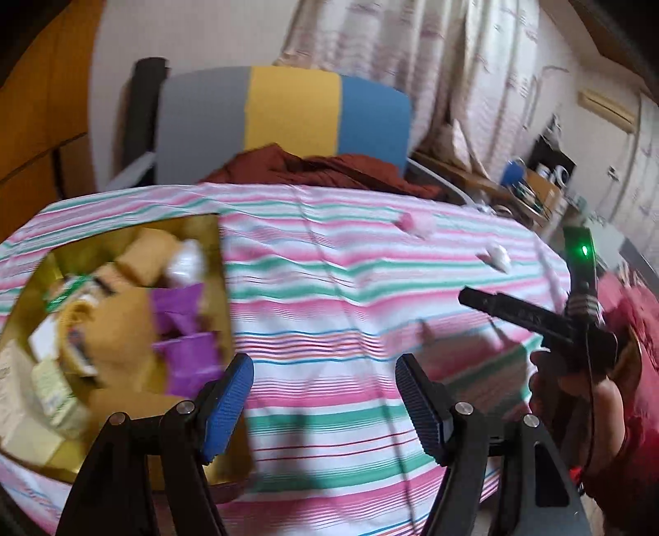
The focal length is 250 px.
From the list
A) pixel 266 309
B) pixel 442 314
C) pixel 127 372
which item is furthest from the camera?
pixel 442 314

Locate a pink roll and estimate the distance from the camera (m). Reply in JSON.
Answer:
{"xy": [414, 222], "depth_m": 0.396}

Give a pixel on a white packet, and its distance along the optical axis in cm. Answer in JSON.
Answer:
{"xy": [496, 256], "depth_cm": 38.1}

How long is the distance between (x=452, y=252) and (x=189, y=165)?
0.93m

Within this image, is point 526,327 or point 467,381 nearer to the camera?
point 526,327

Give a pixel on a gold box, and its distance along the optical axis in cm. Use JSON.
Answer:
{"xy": [207, 224], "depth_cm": 26.3}

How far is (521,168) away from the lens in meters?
1.47

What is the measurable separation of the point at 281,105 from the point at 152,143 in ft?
1.84

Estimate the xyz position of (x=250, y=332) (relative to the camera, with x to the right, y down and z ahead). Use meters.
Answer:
(-0.064, 0.038, 0.210)

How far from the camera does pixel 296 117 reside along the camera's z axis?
2.677 ft

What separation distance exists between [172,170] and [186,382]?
3.156 ft

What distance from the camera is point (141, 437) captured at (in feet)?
0.18

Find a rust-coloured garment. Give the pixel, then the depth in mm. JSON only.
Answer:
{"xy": [321, 169], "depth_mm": 617}

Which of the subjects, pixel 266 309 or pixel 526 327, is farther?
pixel 266 309

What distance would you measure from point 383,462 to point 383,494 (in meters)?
0.02

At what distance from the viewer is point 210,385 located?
0.08 metres

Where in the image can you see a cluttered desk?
[531,185]

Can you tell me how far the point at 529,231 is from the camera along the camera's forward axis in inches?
26.17

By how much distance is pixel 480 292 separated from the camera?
0.604 feet

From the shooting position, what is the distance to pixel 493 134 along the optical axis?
45.49 inches

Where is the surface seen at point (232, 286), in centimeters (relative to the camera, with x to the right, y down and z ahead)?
(-9.4, -0.1, 24.9)

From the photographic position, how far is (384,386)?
18.9cm
